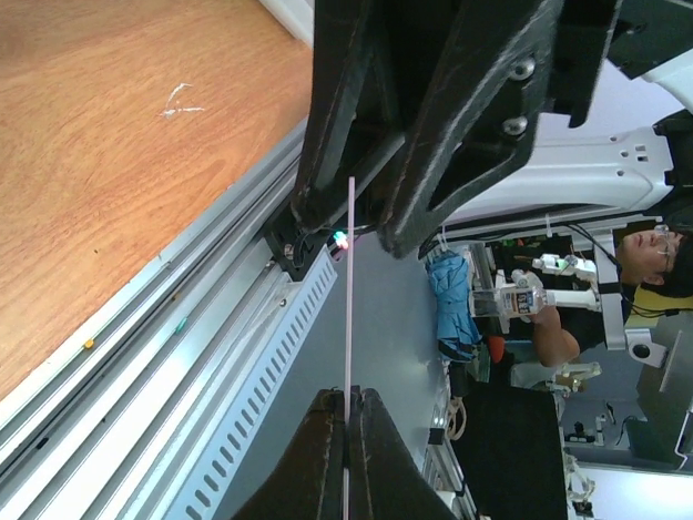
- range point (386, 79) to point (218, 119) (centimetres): 25.7
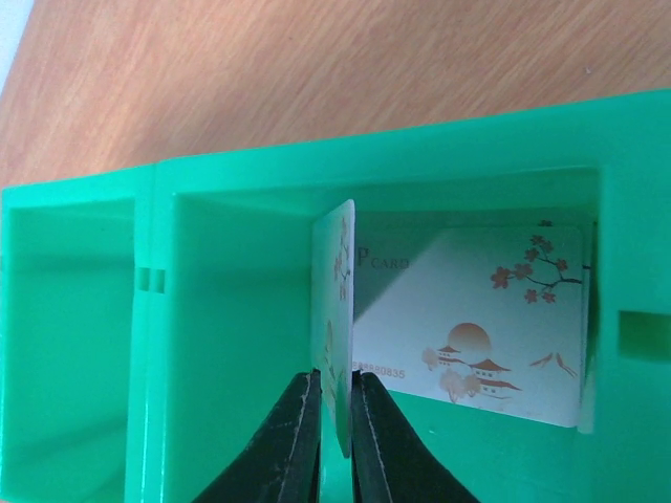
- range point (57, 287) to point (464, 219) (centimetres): 18.8
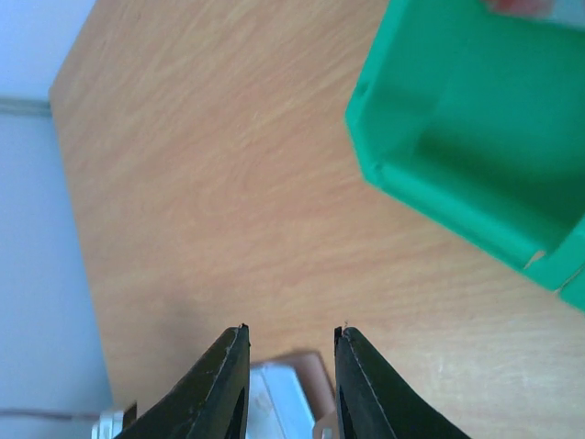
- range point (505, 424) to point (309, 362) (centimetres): 16.1
